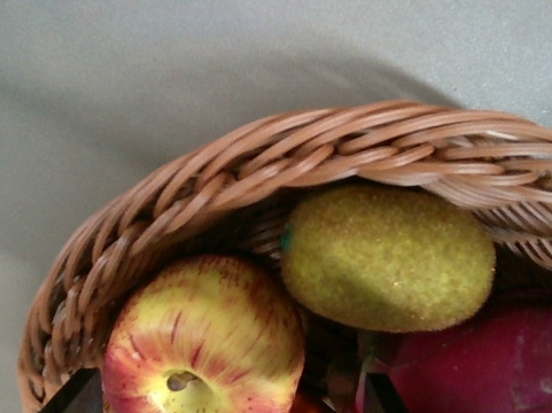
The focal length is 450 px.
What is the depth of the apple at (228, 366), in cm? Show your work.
Physical size: about 6.3 cm
Opposite edges: (114, 329), (295, 389)
Size in pixels = sqrt((295 - 114)^2 + (389 - 329)^2) = 191 px
Distance = focal length * physical size / size in pixels = 450 * 6.3 / 191 = 14.8 cm
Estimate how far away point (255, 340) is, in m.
0.14
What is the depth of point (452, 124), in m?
0.11
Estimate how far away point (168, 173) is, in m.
0.12
